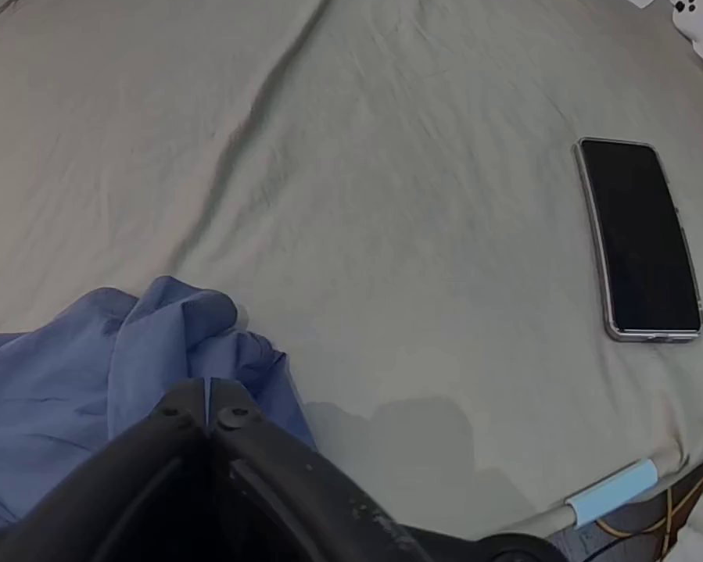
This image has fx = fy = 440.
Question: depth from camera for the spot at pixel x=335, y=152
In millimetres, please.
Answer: Close to 336 mm.

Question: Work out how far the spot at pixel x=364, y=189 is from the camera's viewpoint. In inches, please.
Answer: Its depth is about 12.4 in.

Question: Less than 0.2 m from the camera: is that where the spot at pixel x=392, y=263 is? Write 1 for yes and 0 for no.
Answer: 0

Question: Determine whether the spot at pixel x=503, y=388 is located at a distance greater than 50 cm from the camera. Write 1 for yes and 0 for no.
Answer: 0

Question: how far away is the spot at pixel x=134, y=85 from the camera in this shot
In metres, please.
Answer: The spot at pixel x=134, y=85 sits about 0.413 m away.

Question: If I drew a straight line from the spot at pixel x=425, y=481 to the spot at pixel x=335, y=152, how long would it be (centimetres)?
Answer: Close to 23.8 cm.

